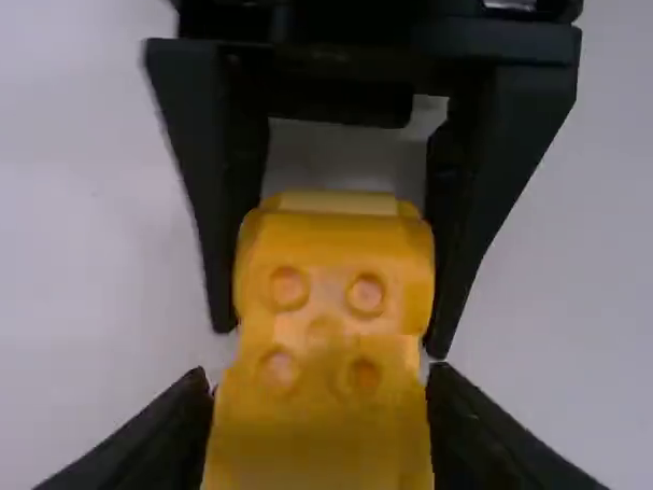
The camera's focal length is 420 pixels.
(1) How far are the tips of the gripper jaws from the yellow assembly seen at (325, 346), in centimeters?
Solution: 1.0 cm
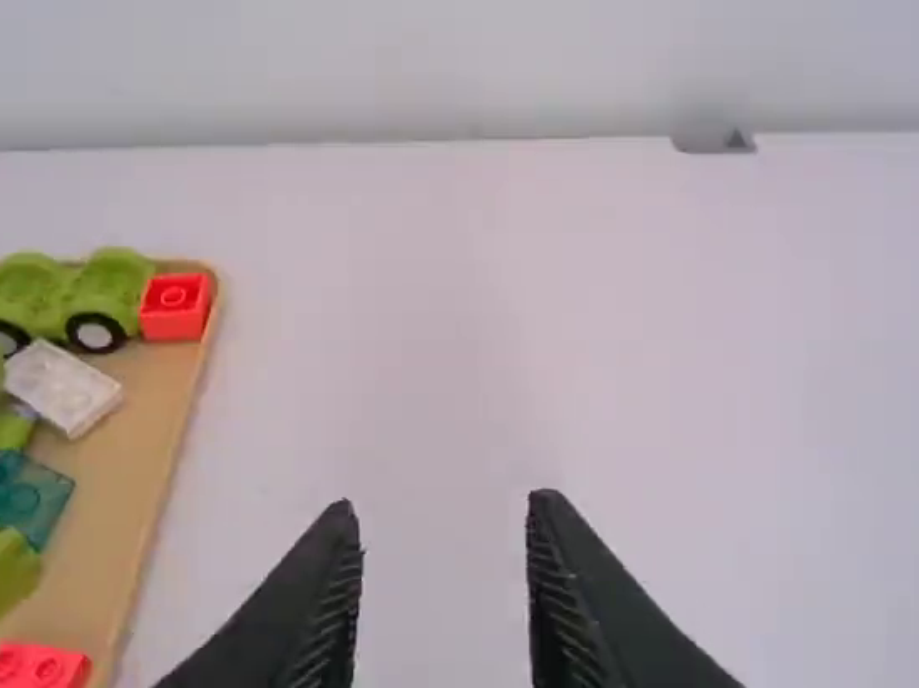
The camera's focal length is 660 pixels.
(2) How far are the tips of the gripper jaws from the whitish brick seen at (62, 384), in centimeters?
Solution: 29.5 cm
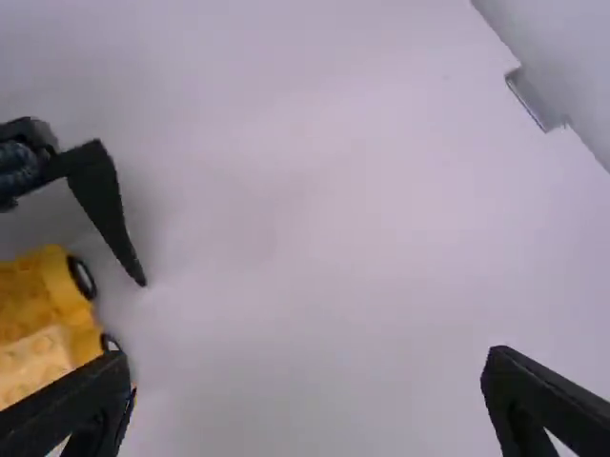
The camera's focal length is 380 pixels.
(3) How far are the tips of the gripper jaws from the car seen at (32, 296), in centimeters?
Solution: 17.5 cm
